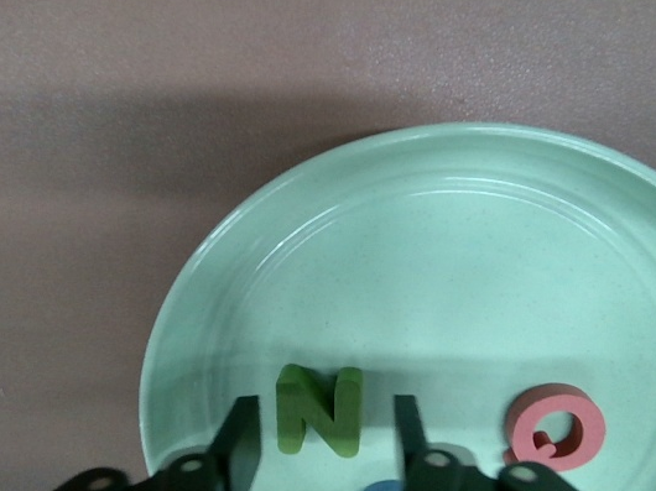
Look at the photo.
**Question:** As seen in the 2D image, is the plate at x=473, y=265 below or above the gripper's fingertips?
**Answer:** In the 2D image, the plate at x=473, y=265 is above the gripper's fingertips.

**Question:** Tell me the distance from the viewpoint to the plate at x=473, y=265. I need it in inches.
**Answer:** That's 6.2 inches.

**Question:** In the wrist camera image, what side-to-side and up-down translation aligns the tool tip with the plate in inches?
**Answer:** Move 1.9 inches to the right and 2.1 inches up to align with the plate.

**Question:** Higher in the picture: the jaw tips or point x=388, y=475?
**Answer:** In the picture, the jaw tips appear higher than point x=388, y=475.

